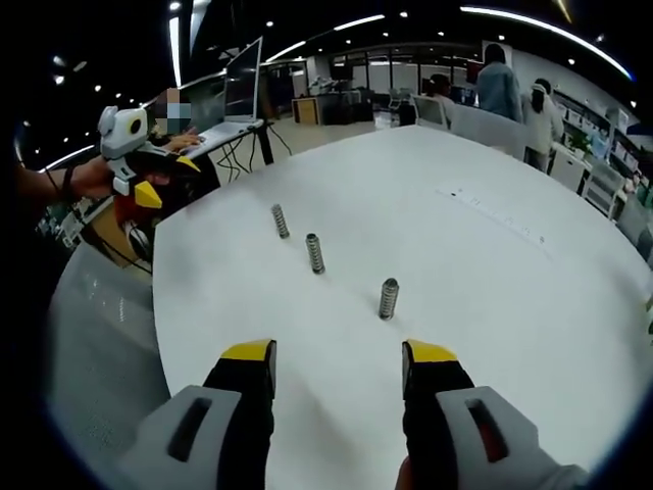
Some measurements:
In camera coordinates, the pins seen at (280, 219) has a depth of 0.314 meters.
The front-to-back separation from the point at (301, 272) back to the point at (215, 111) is 3.955 meters.
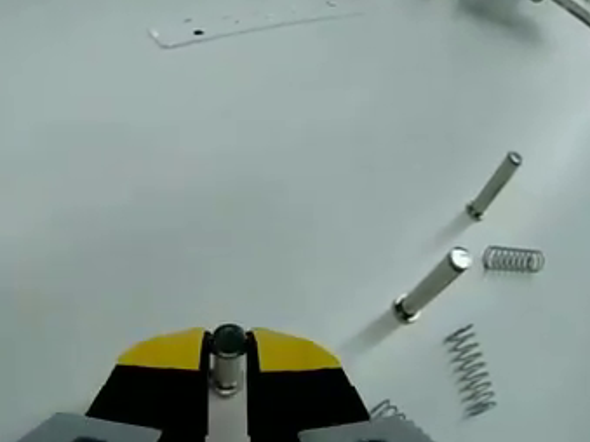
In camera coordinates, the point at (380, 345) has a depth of 0.185 meters.
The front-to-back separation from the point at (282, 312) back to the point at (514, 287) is 0.035 meters.
